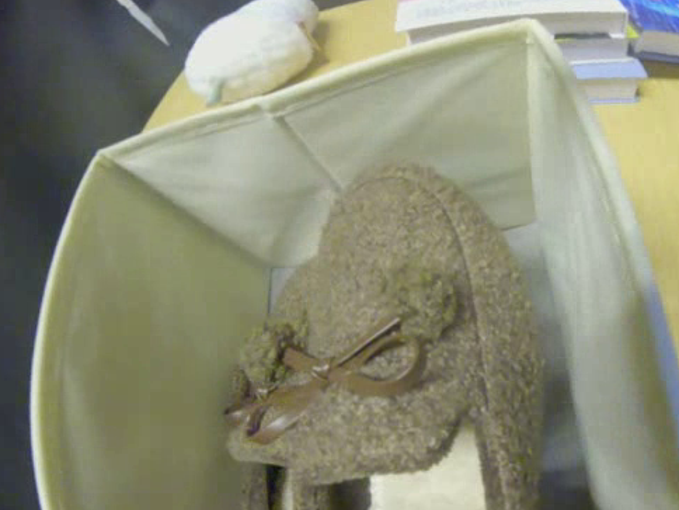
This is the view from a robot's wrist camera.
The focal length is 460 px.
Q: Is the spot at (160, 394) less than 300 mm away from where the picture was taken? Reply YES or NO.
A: YES
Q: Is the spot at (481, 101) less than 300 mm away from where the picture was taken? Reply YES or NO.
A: YES
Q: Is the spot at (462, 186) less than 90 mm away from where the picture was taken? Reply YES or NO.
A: NO
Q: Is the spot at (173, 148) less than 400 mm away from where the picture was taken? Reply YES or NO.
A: YES
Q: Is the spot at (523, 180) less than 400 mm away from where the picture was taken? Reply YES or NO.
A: YES
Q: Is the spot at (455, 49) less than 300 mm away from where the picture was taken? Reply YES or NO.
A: YES
